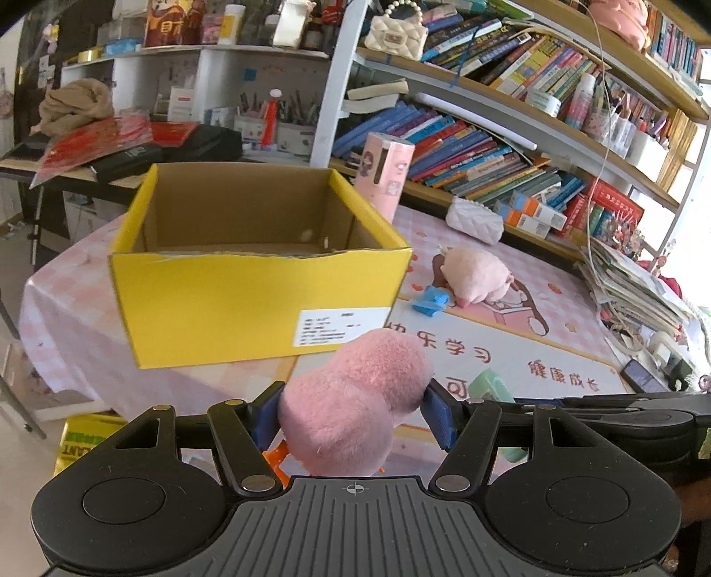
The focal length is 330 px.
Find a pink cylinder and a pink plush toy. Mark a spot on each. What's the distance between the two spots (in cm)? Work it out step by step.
Pink cylinder: at (386, 159), depth: about 48.9 cm
Pink plush toy: at (470, 271), depth: about 42.1 cm
Gap across the image: about 21.4 cm
Depth gap = 48.9 - 42.1 = 6.8 cm
Total distance = sqrt(gap across the image^2 + depth gap^2) = sqrt(21.4^2 + 6.8^2) = 22.5 cm
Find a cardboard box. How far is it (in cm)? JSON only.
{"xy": [235, 261], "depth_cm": 21.5}
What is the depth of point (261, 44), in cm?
65.2
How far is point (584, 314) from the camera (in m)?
0.55
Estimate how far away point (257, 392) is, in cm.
26.4
